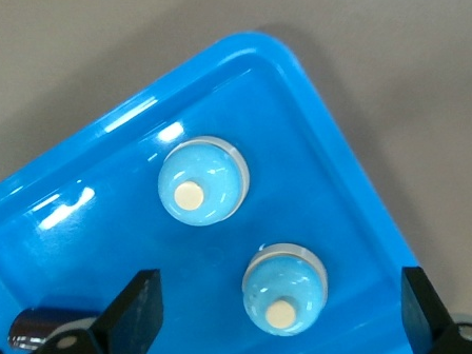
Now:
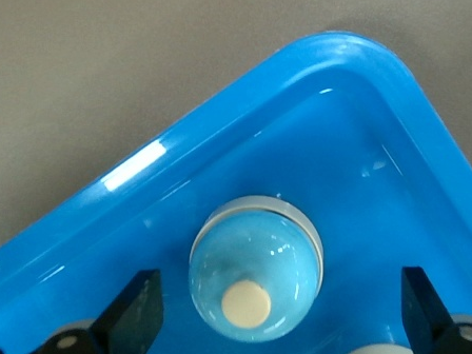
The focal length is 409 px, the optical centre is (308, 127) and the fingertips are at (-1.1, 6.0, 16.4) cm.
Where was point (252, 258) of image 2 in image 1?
[197, 171]
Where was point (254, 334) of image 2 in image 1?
[192, 216]
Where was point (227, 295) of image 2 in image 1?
[178, 189]
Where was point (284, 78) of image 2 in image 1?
[220, 59]
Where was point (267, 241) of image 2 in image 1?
[209, 163]
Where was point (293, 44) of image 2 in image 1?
[226, 39]
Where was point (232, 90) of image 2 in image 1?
[187, 64]
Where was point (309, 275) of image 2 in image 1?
[233, 188]
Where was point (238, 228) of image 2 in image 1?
[192, 152]
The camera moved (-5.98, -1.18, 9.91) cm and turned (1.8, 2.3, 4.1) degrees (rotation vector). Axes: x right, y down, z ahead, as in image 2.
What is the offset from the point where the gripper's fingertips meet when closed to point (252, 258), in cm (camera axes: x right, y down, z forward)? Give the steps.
Same point in image 1: (197, 171)
Lens distortion: small
With the camera's turn undone = (197, 171) rotated by (-1.8, -2.3, -4.1) degrees = (183, 193)
Shift in x = 183 - 252 = -69 px
Pixels from centre = 183 - 308 = -125 px
Depth = (focal length × move right - pixels from centre × move ahead) / shift = (409 × (-5.98) - (-125) × 9.91) / (-69) = (-2445.82 - (-1238.75)) / (-69) = -1207.07 / (-69) = 17.5 cm
Right of the camera = (x - centre x) × depth / focal length = (252 - 308) × 17.5 / 409 = -2.4 cm
Down from the camera = (y - centre y) × depth / focal length = (258 - 127) × 17.5 / 409 = 5.6 cm
Offset = (right, down, depth) - fingertips = (-2.4, 5.6, 17.5) - (-1.1, 6.0, 16.4) = (-1.3, -0.4, 1.1) cm
Between the fingers? maybe
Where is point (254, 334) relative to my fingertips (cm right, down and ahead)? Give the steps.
Same point in image 1: (192, 216)
Lens distortion: small
With the camera's turn undone = (192, 216) rotated by (-1.8, -2.3, -4.1) degrees = (180, 240)
Shift in y = 240 - 334 = -94 px
Pixels from centre = 240 - 127 = 113 px
Depth = (focal length × move down - pixels from centre × move ahead) / shift = (409 × (-1.18) - 113 × 9.91) / (-94) = (-482.62 - 1119.83) / (-94) = -1602.45 / (-94) = 17.0 cm
Right of the camera = (x - centre x) × depth / focal length = (254 - 308) × 17.0 / 409 = -2.2 cm
Down from the camera = (y - centre y) × depth / focal length = (334 - 127) × 17.0 / 409 = 8.6 cm
Offset = (right, down, depth) - fingertips = (-2.2, 8.6, 17.0) - (-1.1, 6.0, 16.4) = (-1.1, 2.6, 0.6) cm
Between the fingers? no
